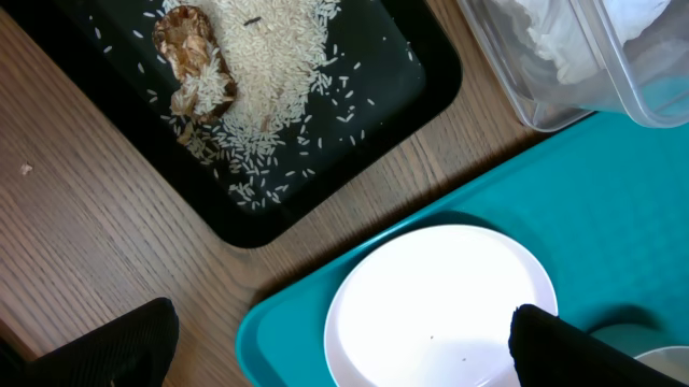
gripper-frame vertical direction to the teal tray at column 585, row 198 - Down
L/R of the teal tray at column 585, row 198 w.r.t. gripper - Right
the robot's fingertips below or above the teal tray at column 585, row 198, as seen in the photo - Below
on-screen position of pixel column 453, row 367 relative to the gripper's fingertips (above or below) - Below
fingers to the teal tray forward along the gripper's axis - 177 mm
